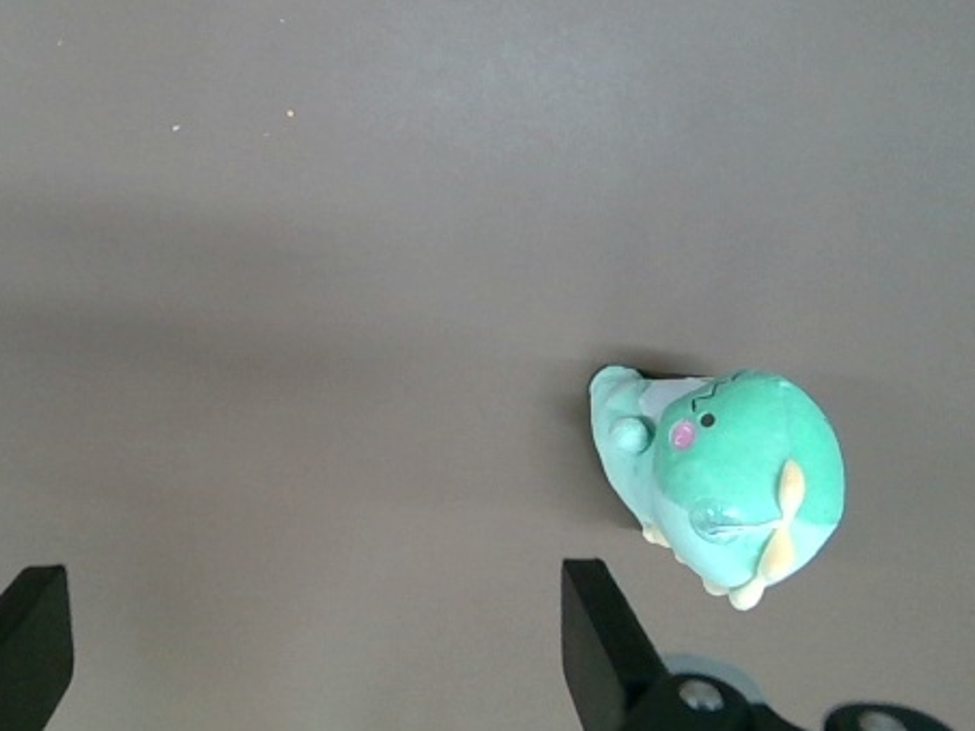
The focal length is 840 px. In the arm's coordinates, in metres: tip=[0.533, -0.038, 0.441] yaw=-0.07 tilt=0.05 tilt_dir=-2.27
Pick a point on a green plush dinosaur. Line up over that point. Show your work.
Green plush dinosaur: at (728, 475)
Going straight down, the gripper lands at: (367, 261)
Gap right in the picture ≈ 0.199 m
Gap up in the picture ≈ -0.096 m
Picture right, in the arm's axes = (cos(yaw), sin(yaw)) = (cos(-0.07), sin(-0.07)) = (0.998, -0.070)
Picture up, in the arm's axes = (-sin(yaw), cos(yaw)) = (0.070, 0.998)
Move = gap right * picture right + gap up * picture up = 0.199 * (0.998, -0.070) + (-0.096) * (0.070, 0.998) = (0.192, -0.110) m
New position = tip + move = (0.533, -0.038) + (0.192, -0.110) = (0.725, -0.148) m
Distance to move = sqrt(0.192^2 + (-0.110)^2) = 0.221 m
Lined up before the move (within 0.02 m)? 0.221 >= 0.02, so no
